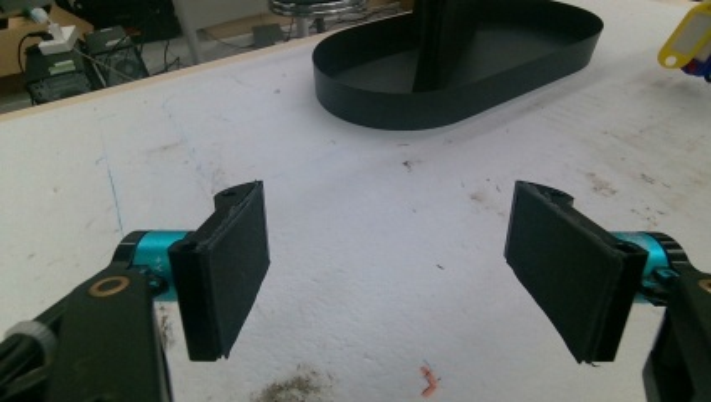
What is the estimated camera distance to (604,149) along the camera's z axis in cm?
24.3

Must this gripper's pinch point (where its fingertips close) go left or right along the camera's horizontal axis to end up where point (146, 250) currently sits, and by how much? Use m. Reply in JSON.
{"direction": "left", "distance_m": 0.056}

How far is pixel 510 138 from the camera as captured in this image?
0.847ft

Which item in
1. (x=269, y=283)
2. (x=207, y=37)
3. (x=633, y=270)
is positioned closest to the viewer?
(x=633, y=270)

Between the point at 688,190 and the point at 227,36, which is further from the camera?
the point at 227,36

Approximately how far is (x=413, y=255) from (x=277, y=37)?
219.2 cm

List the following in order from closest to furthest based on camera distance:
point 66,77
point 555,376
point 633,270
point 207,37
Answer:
point 633,270 < point 555,376 < point 66,77 < point 207,37

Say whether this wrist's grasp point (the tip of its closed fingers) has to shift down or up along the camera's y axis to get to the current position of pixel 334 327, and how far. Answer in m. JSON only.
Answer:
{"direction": "down", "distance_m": 0.048}

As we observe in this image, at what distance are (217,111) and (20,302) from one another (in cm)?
18.7

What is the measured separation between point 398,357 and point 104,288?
11.4cm

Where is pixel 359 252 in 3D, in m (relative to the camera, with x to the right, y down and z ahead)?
(0.002, 0.026, 0.189)

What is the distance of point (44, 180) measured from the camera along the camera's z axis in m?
0.248

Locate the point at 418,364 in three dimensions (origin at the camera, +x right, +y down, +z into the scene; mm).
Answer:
(25, 65, 145)

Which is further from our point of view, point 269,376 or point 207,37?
point 207,37

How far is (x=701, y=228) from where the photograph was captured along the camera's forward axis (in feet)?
0.622

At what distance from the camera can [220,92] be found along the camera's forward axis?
1.094ft

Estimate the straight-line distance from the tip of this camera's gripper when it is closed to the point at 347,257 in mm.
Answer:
78

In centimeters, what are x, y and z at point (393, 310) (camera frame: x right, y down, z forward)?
(1.7, 4.9, 16.3)

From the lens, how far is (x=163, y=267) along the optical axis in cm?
7.7

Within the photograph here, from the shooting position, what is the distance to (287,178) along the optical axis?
0.774 feet

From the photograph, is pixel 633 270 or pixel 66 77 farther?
pixel 66 77

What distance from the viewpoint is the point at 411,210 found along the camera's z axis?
0.209 metres

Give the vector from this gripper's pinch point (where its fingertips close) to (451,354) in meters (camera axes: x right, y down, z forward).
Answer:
(0.029, 0.055, 0.034)

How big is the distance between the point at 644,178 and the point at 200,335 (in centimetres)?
25.8

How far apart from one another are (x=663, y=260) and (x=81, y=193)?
291 mm

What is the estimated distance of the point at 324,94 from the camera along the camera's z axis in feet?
0.944

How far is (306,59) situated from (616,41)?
0.329 metres
